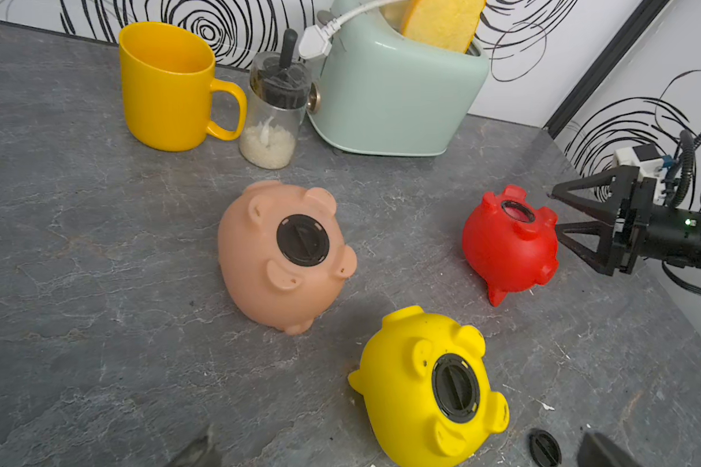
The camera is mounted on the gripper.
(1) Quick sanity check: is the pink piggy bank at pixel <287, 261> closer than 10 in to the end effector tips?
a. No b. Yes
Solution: b. Yes
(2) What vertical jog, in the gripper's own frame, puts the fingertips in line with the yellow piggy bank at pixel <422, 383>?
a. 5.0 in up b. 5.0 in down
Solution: b. 5.0 in down
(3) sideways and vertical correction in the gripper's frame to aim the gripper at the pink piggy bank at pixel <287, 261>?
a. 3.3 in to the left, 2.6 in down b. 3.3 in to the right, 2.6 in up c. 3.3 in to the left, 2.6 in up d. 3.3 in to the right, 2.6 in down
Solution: a. 3.3 in to the left, 2.6 in down
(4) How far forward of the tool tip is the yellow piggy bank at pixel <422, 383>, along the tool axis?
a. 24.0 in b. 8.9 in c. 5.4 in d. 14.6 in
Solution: c. 5.4 in
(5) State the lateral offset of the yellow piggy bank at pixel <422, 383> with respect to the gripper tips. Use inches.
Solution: 0.7 in to the right
